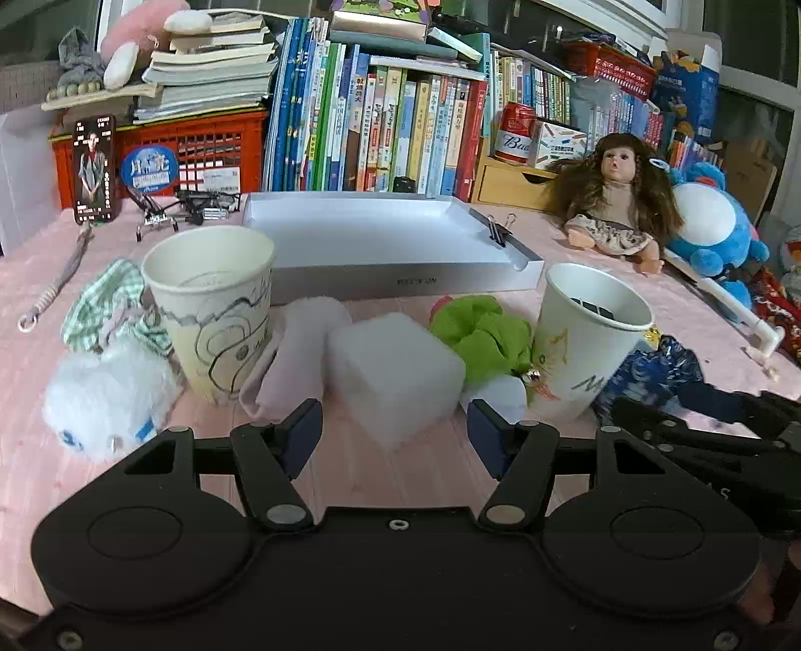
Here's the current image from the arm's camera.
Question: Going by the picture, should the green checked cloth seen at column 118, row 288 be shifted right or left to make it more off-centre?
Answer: left

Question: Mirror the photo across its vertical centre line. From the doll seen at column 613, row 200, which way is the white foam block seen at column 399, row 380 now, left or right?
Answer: right

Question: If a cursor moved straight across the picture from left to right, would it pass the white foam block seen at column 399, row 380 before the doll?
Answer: yes

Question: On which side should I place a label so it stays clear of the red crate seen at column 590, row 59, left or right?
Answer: left

